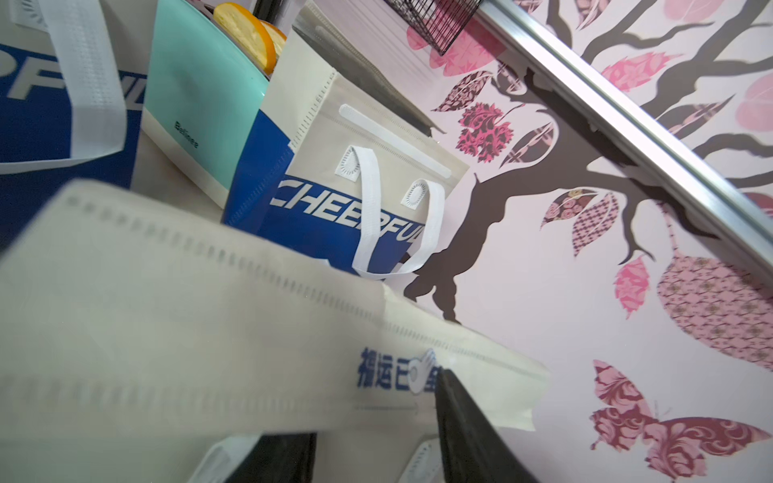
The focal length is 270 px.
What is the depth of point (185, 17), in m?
0.327
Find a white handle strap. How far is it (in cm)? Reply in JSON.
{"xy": [73, 19], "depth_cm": 15.4}
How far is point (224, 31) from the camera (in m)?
0.335
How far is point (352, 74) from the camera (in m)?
0.227
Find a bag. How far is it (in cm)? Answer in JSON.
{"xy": [336, 159], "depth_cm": 23.8}
